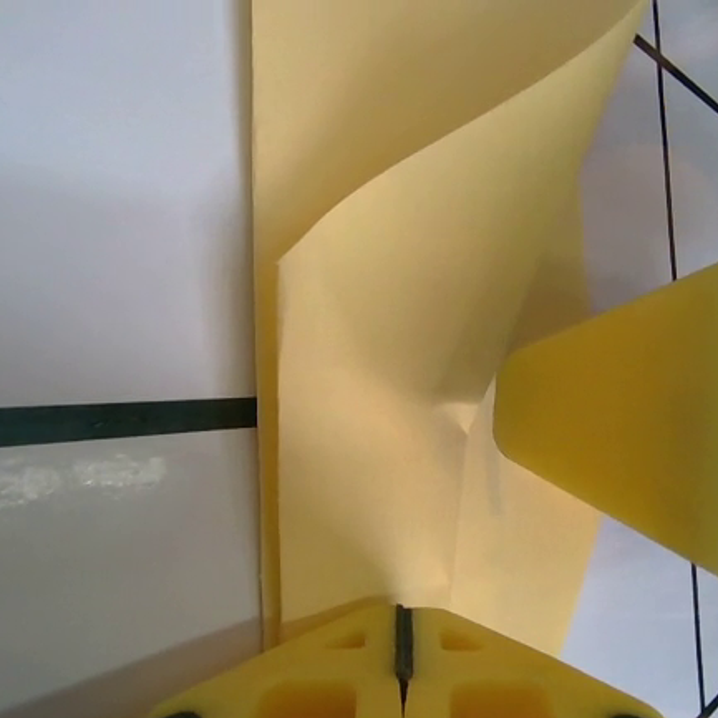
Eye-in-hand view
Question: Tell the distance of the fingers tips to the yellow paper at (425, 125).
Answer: roughly 86 mm

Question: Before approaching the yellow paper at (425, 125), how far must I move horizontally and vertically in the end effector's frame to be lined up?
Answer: 4 mm to the right, 65 mm up

